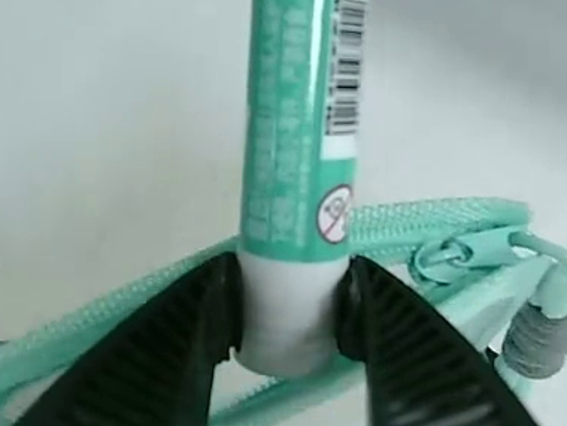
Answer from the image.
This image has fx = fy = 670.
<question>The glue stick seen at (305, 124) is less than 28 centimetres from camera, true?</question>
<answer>yep</answer>
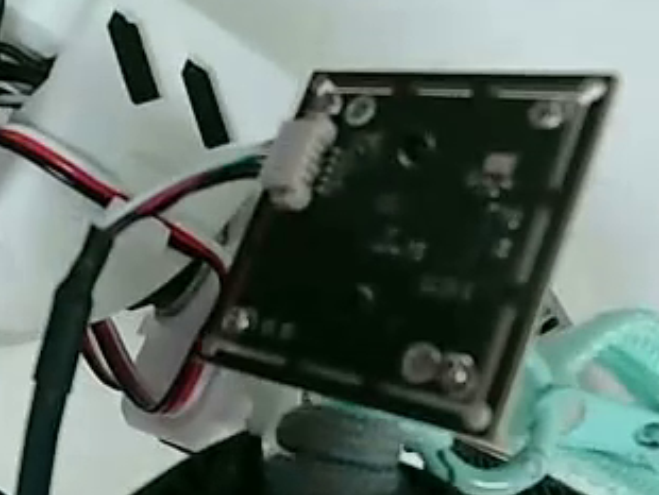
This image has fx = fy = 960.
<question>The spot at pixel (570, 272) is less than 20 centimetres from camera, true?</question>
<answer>nope</answer>
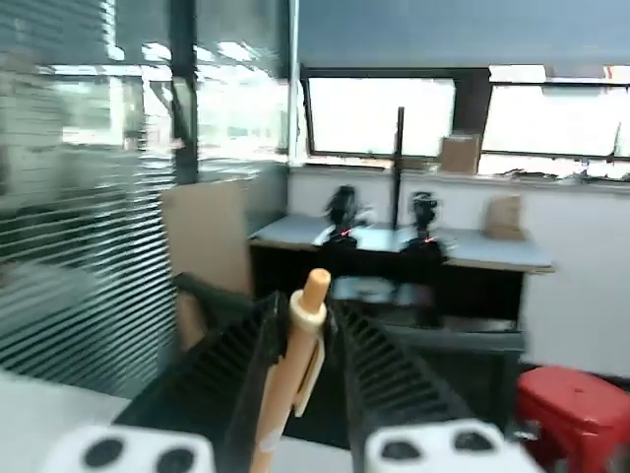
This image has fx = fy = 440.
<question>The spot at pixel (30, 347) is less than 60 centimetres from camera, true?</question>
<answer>nope</answer>
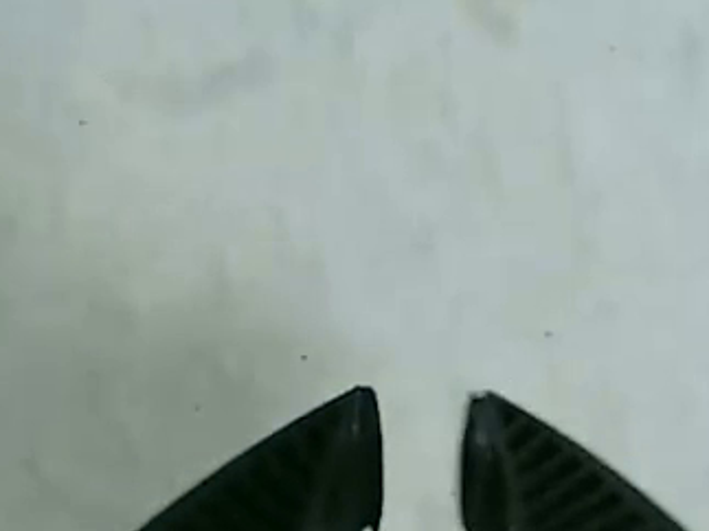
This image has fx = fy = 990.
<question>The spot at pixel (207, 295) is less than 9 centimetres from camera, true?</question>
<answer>nope</answer>
